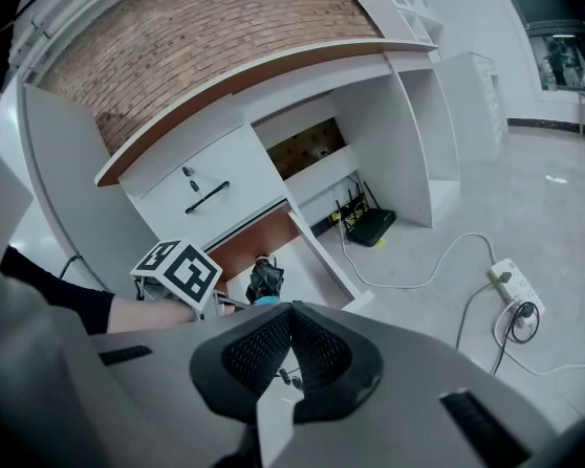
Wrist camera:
Prompt: How far into the scene is the surface at (273, 260), counting from the camera? Roughly is fine.
Response: About 446 mm.

Prompt: Camera-to-surface at (202, 115) range? Roughly is fine.
Response: About 249 mm.

Prompt: Give me the range from the camera to the surface at (174, 321). Roughly is fine.
Response: About 142 mm.

Prompt: distance from the surface at (182, 148) to the surface at (273, 260)? Roughly is fine.
Response: About 355 mm.

